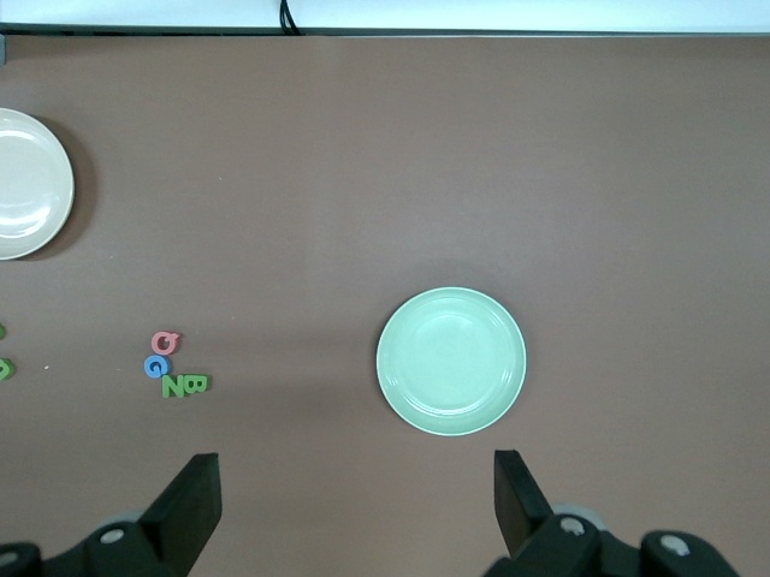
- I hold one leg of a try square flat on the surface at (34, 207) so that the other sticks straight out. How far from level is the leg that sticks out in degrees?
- 89 deg.
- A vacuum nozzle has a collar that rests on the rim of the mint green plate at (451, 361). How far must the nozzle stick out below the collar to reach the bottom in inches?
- 0.7 inches.
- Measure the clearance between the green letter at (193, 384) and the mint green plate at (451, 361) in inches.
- 9.1 inches.
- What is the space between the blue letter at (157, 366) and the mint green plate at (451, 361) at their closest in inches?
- 11.1 inches.
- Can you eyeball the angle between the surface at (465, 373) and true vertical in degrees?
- 89 deg.
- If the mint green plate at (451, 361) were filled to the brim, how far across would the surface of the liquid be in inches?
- 7.3 inches.
